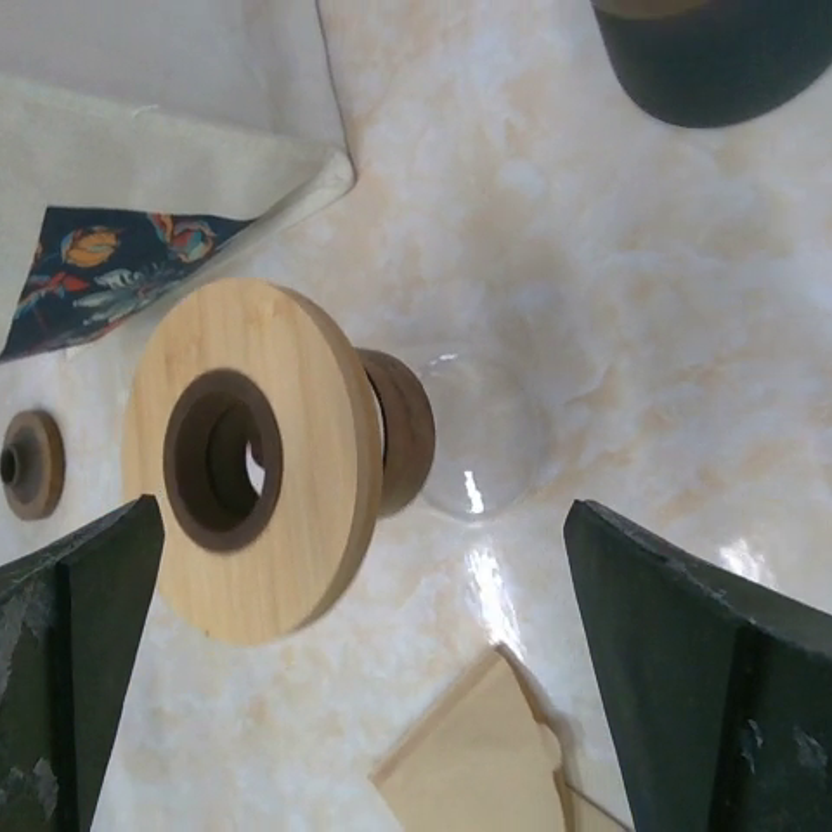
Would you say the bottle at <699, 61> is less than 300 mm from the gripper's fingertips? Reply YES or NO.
YES
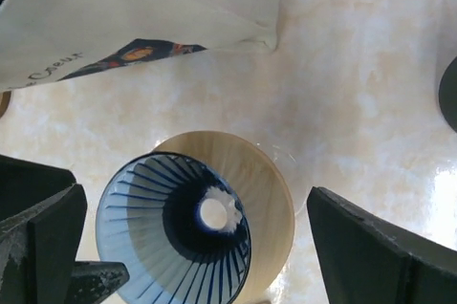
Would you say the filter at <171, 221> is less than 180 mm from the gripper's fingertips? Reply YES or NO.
YES
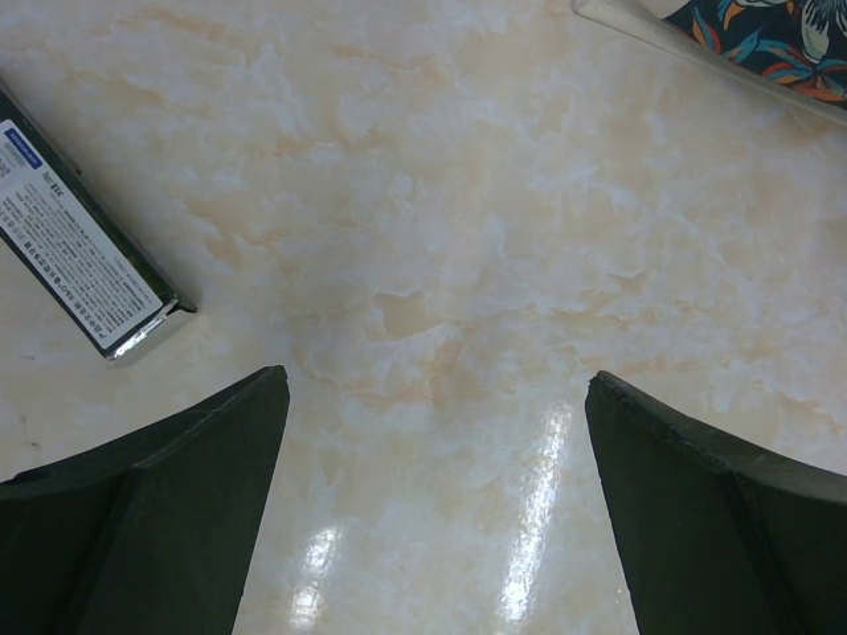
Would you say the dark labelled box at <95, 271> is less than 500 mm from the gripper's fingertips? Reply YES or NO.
YES
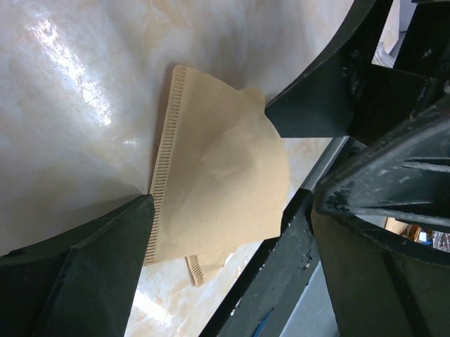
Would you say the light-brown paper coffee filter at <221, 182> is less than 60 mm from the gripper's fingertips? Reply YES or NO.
YES
